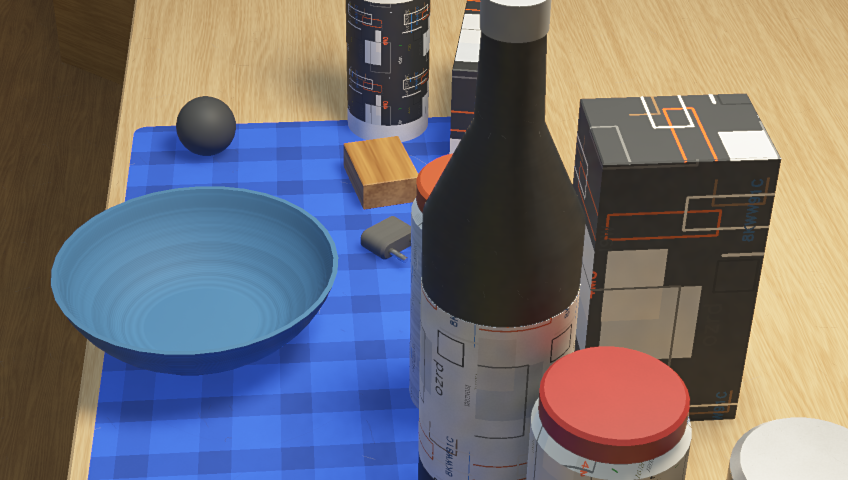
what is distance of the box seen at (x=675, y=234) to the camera About 30.8 inches
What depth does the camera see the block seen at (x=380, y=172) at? About 40.7 inches
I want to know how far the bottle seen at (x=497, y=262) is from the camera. About 26.3 inches
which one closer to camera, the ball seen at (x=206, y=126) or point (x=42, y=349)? The ball seen at (x=206, y=126)
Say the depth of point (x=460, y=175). About 26.4 inches
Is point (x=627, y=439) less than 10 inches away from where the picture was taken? No
